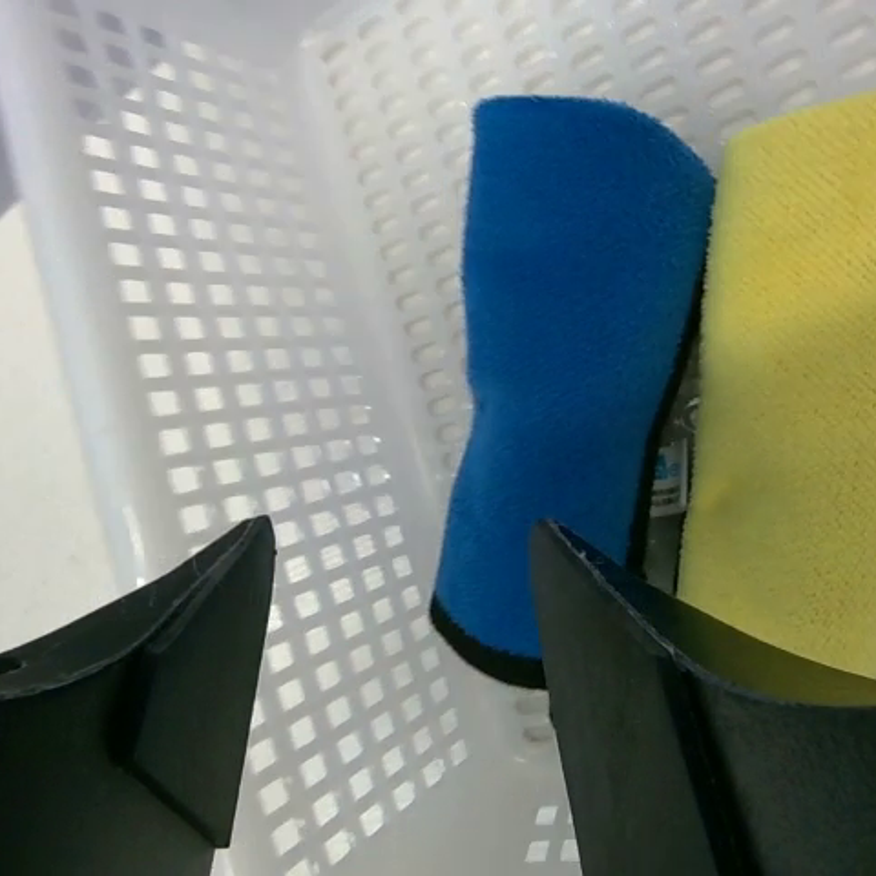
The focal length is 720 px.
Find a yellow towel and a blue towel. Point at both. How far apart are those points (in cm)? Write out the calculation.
Yellow towel: at (840, 300), depth ≈ 15.5 cm
Blue towel: at (588, 196), depth ≈ 17.1 cm
Difference in the image plane ≈ 5.8 cm
Depth difference = 17.1 - 15.5 = 1.6 cm
Total distance = sqrt(difference in the image plane^2 + depth difference^2) = sqrt(5.8^2 + 1.6^2) = 6.0 cm
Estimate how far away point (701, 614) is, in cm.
9.5
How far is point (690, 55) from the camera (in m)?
0.208
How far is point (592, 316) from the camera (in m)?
0.175
